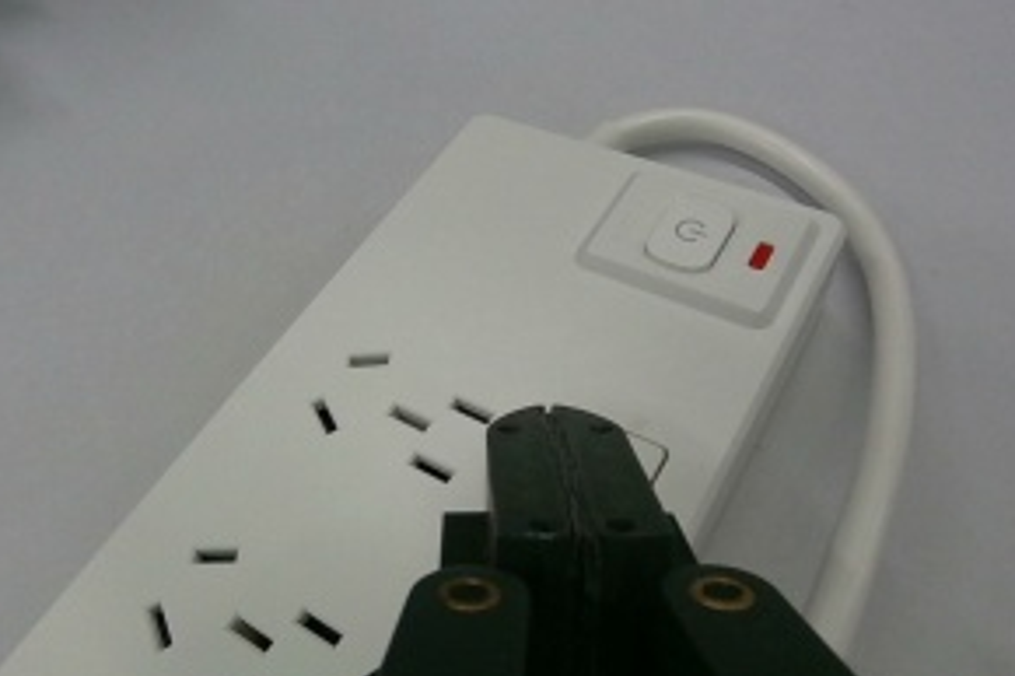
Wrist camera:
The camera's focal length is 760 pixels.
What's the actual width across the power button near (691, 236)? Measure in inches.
0.5 in
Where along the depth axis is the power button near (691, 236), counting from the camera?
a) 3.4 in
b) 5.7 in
b
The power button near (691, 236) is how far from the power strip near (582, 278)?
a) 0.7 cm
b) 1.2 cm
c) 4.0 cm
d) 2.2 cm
d
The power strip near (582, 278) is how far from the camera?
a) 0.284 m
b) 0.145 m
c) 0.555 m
b
